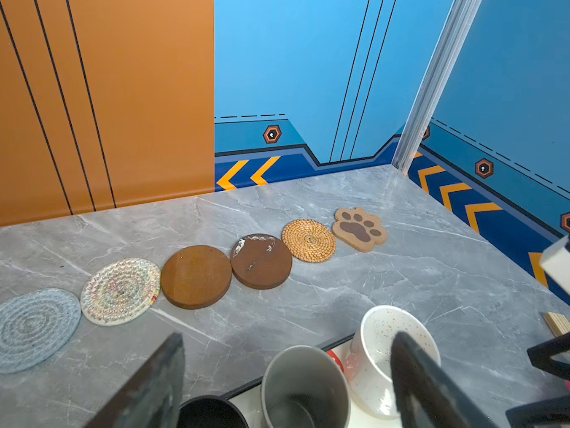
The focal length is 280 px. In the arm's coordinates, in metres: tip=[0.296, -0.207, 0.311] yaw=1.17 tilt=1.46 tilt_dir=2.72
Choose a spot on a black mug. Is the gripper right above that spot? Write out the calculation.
Black mug: at (211, 421)
Spot straight below the gripper: below the picture
Offset right in the picture: about -0.030 m
Offset up in the picture: about 0.064 m
Picture right, in the arm's axes = (cos(yaw), sin(yaw)) = (cos(1.17), sin(1.17)) = (0.390, 0.921)
Picture up, in the arm's axes = (-sin(yaw), cos(yaw)) = (-0.921, 0.390)
Move = offset right * picture right + offset up * picture up = -0.030 * (0.390, 0.921) + 0.064 * (-0.921, 0.390) = (-0.071, -0.003) m
New position = tip + move = (0.296, -0.207) + (-0.071, -0.003) = (0.225, -0.210) m
Distance to move = sqrt((-0.071)^2 + (-0.003)^2) = 0.071 m
Lined up (within 0.02 m)? 0.071 >= 0.02, so no
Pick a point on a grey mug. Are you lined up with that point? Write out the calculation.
Grey mug: at (303, 386)
Spot straight below the gripper: below the picture
Offset right in the picture: about 0.062 m
Offset up in the picture: about 0.099 m
Picture right, in the arm's axes = (cos(yaw), sin(yaw)) = (cos(1.17), sin(1.17)) = (0.390, 0.921)
Picture up, in the arm's axes = (-sin(yaw), cos(yaw)) = (-0.921, 0.390)
Move = offset right * picture right + offset up * picture up = 0.062 * (0.390, 0.921) + 0.099 * (-0.921, 0.390) = (-0.067, 0.096) m
New position = tip + move = (0.296, -0.207) + (-0.067, 0.096) = (0.229, -0.111) m
Distance to move = sqrt((-0.067)^2 + 0.096^2) = 0.117 m
Lined up (within 0.02 m)? 0.117 >= 0.02, so no
